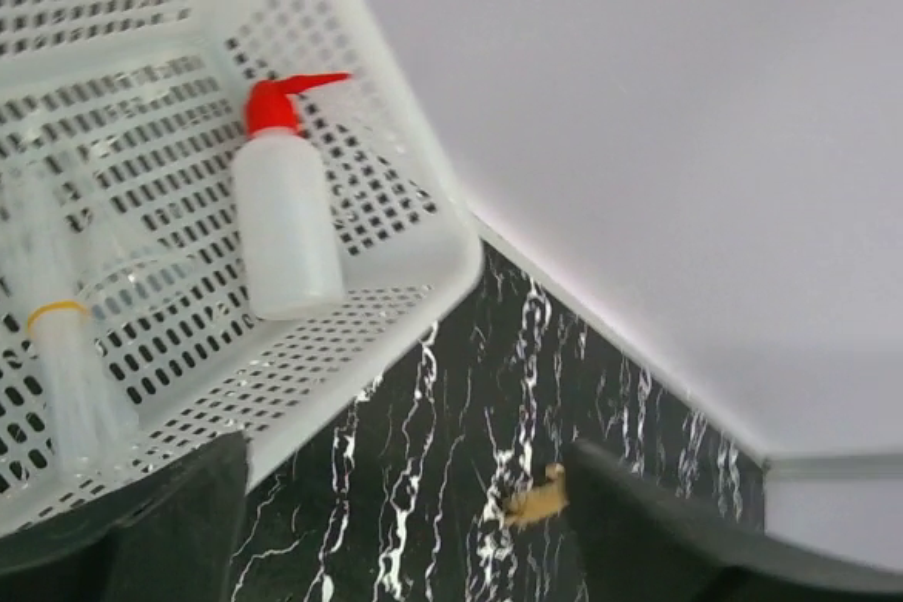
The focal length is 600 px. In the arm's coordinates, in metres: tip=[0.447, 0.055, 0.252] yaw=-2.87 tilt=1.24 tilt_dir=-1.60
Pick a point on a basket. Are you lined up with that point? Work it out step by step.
Basket: at (137, 83)
Where the gripper would land if it went straight down: (121, 496)
Gap right in the image ≈ -0.026 m, after correcting for the viewing angle (in raw pixels, the point is right of the landing spot)
Gap up in the image ≈ 0.245 m
Image right, in the arm's axes = (cos(yaw), sin(yaw)) = (cos(-2.87), sin(-2.87)) = (-0.963, -0.268)
Image up, in the arm's axes = (-sin(yaw), cos(yaw)) = (0.268, -0.963)
Move = gap right * image right + gap up * image up = -0.026 * (-0.963, -0.268) + 0.245 * (0.268, -0.963) = (0.091, -0.229) m
New position = tip + move = (0.447, 0.055) + (0.091, -0.229) = (0.538, -0.174) m
Length of the move = sqrt(0.091^2 + (-0.229)^2) = 0.246 m
Lined up (within 0.02 m)? 0.246 >= 0.02, so no
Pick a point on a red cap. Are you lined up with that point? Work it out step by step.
Red cap: at (267, 108)
Where the gripper would land if it went straight down: (121, 496)
Gap right in the image ≈ 0.040 m
Gap up in the image ≈ 0.236 m
Image right, in the arm's axes = (cos(yaw), sin(yaw)) = (cos(-2.87), sin(-2.87)) = (-0.963, -0.268)
Image up, in the arm's axes = (-sin(yaw), cos(yaw)) = (0.268, -0.963)
Move = gap right * image right + gap up * image up = 0.040 * (-0.963, -0.268) + 0.236 * (0.268, -0.963) = (0.025, -0.238) m
New position = tip + move = (0.447, 0.055) + (0.025, -0.238) = (0.472, -0.183) m
Length of the move = sqrt(0.025^2 + (-0.238)^2) = 0.239 m
Lined up (within 0.02 m)? 0.239 >= 0.02, so no
